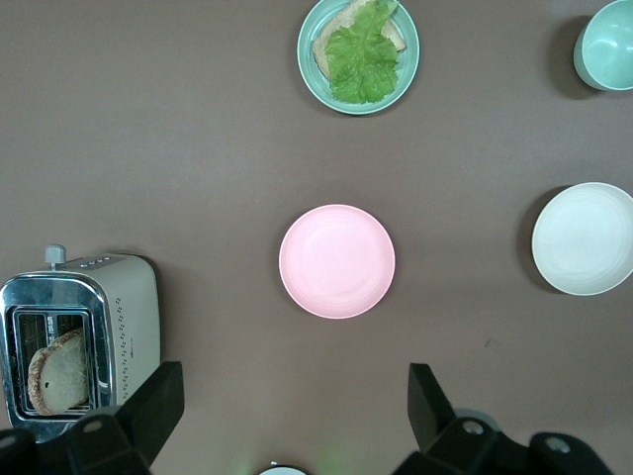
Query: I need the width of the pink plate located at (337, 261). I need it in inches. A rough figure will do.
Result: 8 inches
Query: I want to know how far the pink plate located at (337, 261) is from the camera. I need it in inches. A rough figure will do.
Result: 27 inches
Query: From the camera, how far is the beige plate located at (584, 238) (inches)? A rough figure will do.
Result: 26 inches
